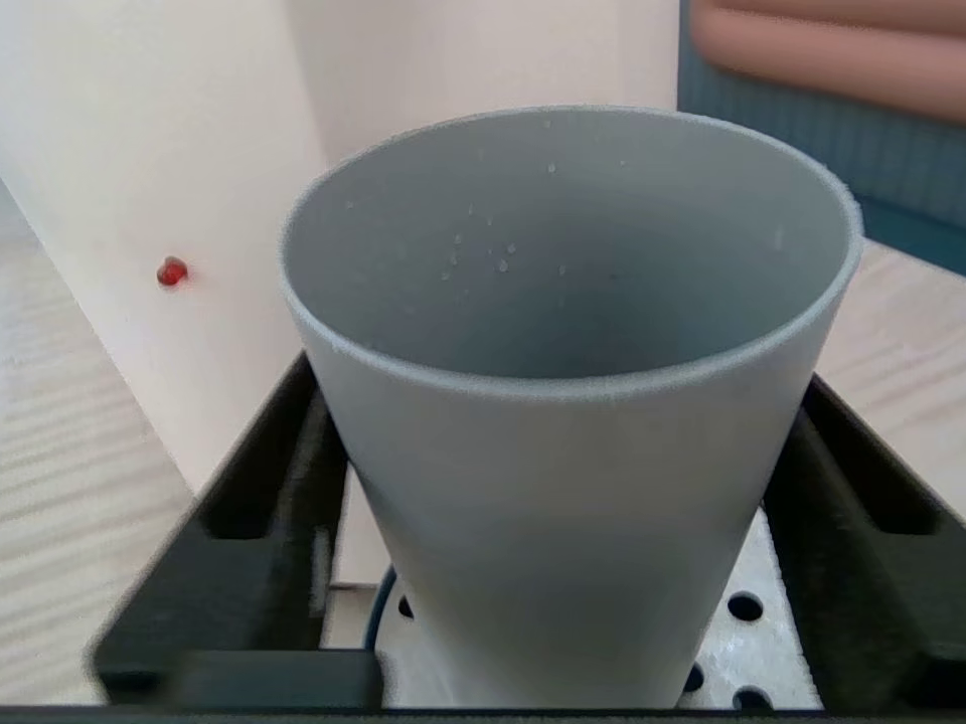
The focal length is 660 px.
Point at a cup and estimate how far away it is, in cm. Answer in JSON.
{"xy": [568, 267], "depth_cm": 12.7}
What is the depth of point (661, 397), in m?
0.060
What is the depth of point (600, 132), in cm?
10.9
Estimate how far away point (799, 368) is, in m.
0.070
